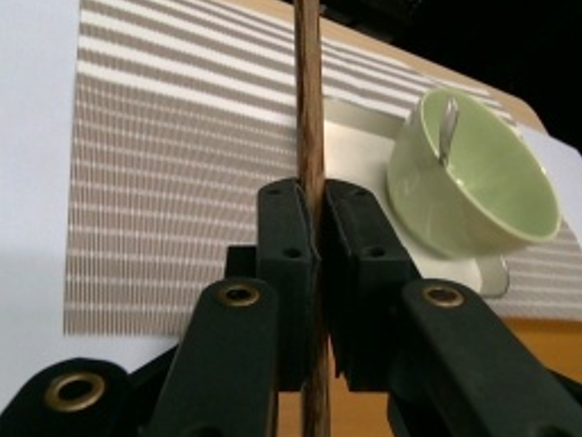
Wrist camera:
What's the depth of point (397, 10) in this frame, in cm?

Its depth is about 118.3 cm.

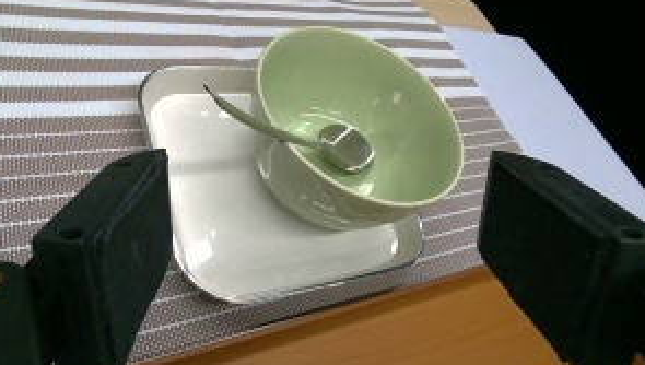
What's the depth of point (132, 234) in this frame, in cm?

Its depth is about 7.9 cm.

